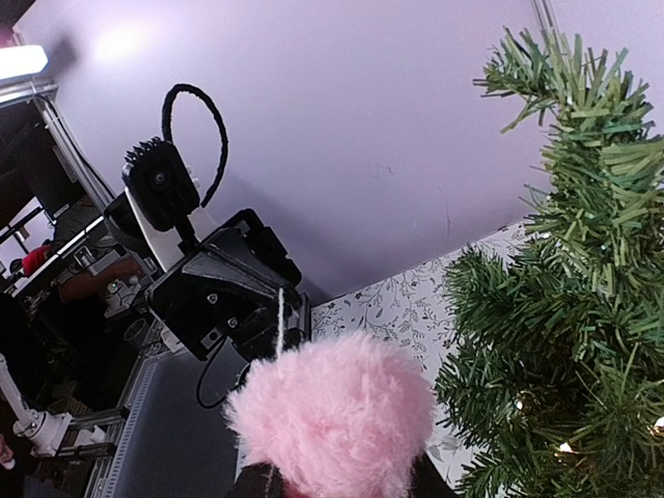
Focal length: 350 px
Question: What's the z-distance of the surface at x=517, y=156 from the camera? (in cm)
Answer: Its depth is about 69.9 centimeters.

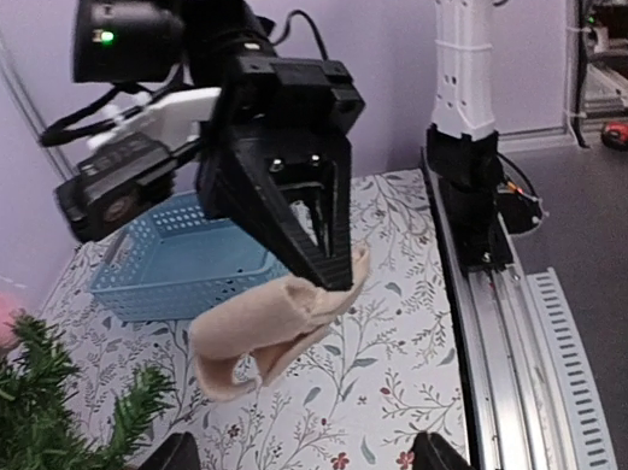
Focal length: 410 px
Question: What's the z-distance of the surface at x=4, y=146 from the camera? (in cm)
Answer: Its depth is about 63.5 centimeters.

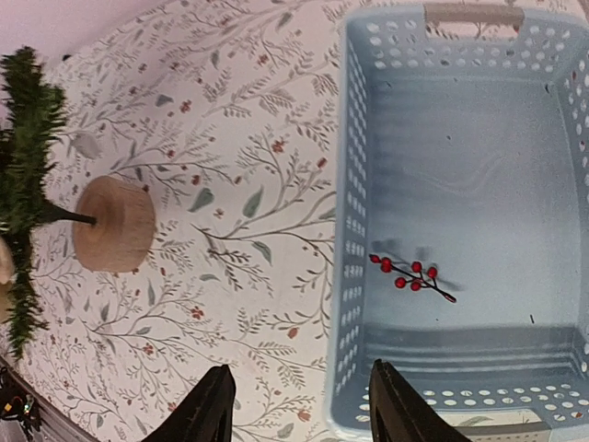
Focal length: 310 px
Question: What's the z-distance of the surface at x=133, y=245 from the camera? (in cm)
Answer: Its depth is about 30.3 centimeters.

